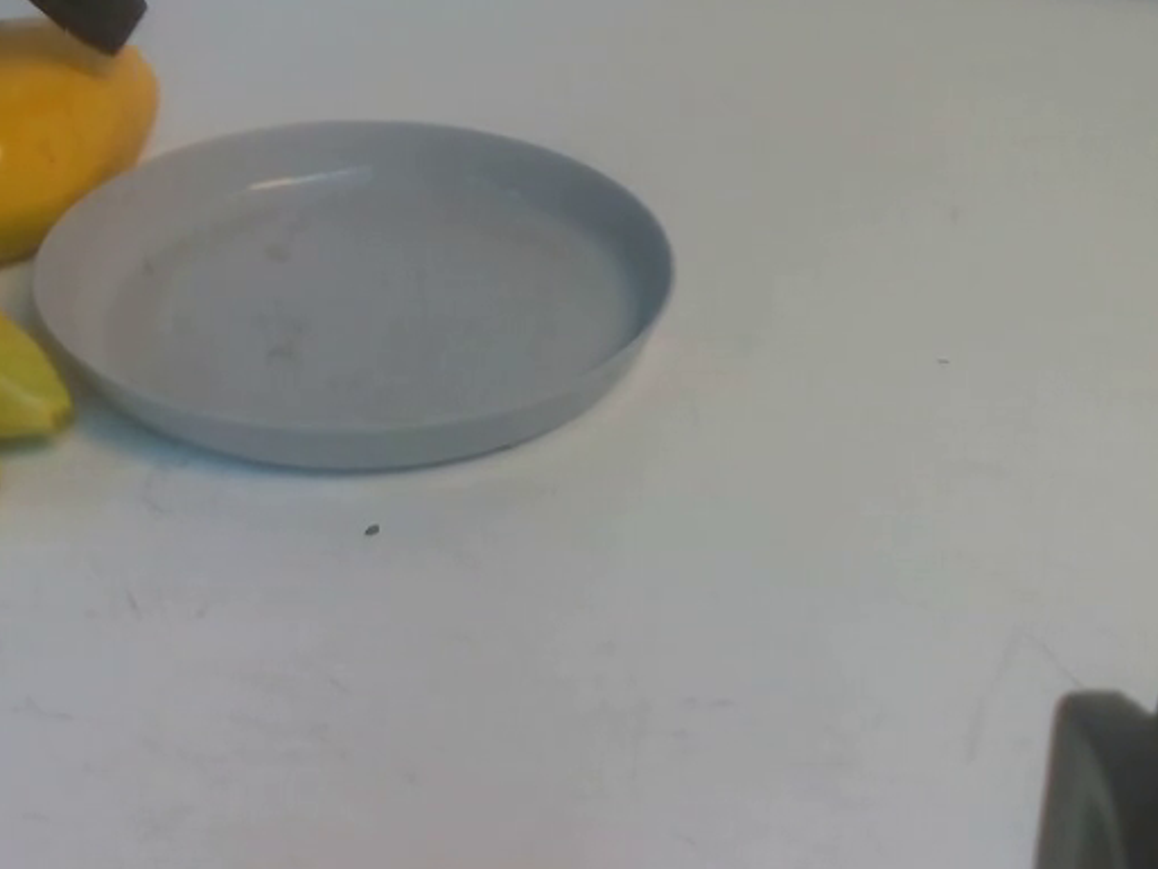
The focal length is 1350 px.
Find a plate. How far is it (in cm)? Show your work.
Position in the image: (314, 294)
Opposite edges: (37, 295), (667, 295)
Size in pixels = 667 - 37 = 630 px
True size: about 19.5 cm
Depth = focal length * true size / size in pixels = 1350 * 19.5 / 630 = 41.8 cm
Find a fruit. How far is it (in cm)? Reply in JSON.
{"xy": [34, 118], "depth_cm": 44.9}
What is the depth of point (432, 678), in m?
0.330
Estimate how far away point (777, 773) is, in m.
0.315
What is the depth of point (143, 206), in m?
0.465
